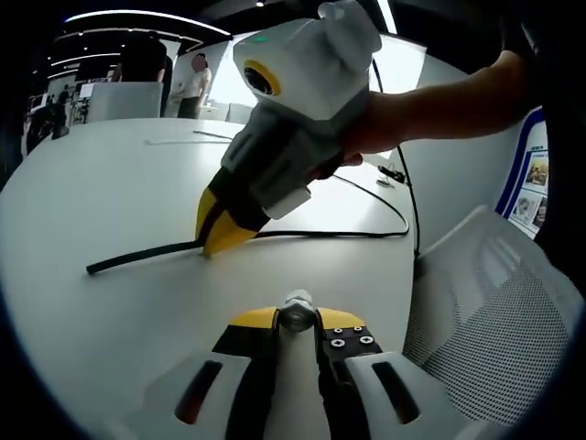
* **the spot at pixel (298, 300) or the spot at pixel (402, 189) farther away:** The spot at pixel (402, 189).
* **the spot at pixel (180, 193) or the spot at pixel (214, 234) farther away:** The spot at pixel (180, 193).
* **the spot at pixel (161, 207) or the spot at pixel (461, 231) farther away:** The spot at pixel (461, 231).
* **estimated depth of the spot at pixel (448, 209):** 174.7cm.
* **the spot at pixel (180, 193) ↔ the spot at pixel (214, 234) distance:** 12.4cm.
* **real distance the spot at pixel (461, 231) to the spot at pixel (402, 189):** 91.3cm.
